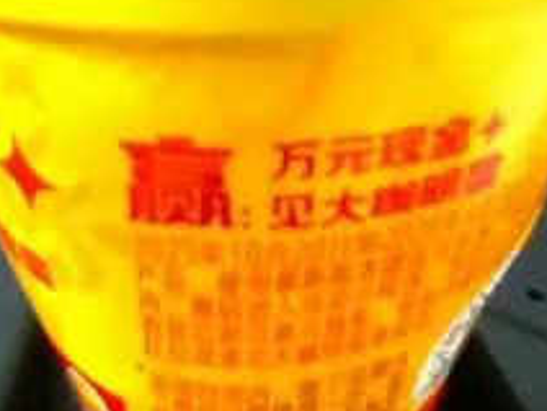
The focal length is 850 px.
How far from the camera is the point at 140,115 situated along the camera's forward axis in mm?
45

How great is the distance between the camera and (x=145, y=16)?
40 mm

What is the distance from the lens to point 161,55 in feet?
0.137

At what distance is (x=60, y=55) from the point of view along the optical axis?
0.139ft

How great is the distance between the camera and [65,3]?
40 millimetres

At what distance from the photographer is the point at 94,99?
4.4 cm
